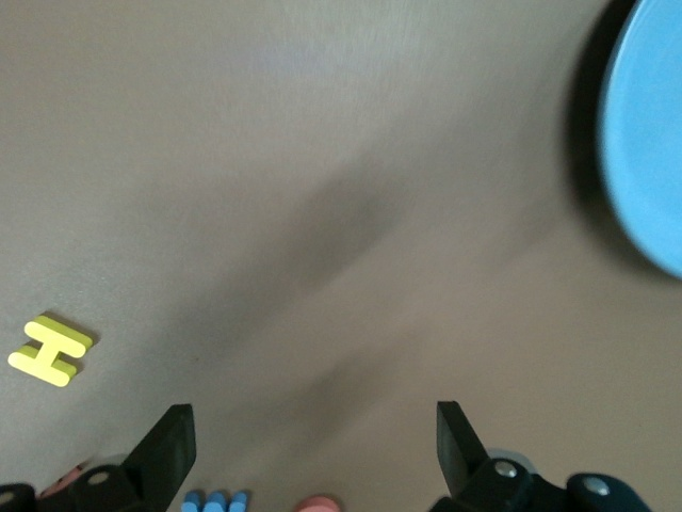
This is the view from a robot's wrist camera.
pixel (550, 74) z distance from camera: 0.212 metres
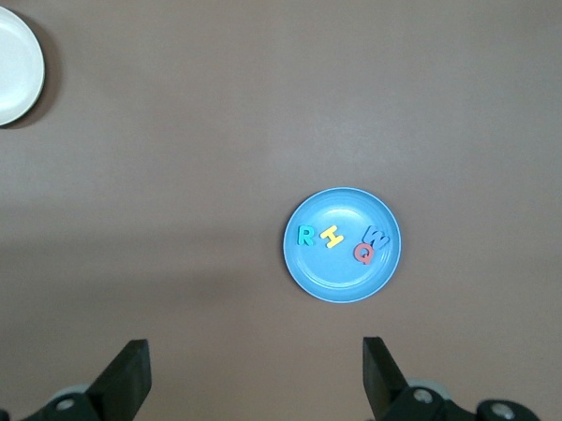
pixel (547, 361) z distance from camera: 0.646 metres
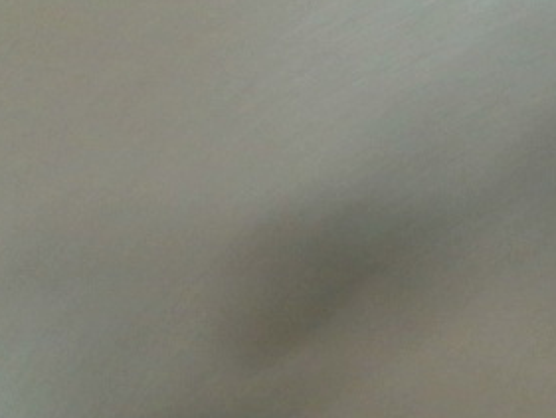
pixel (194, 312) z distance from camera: 0.218 metres
